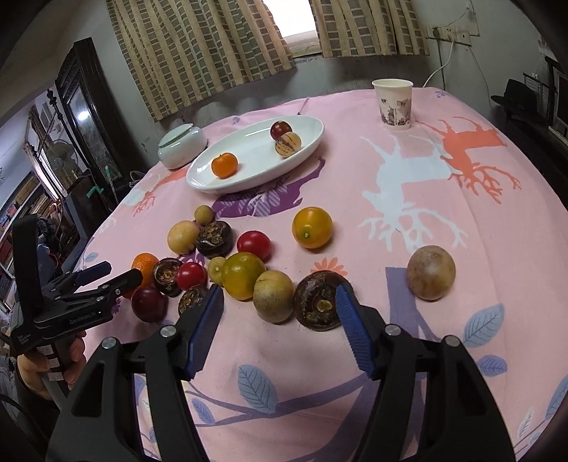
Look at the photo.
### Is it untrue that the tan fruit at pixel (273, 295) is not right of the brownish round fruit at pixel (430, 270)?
no

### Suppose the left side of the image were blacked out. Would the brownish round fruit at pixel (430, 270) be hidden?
no

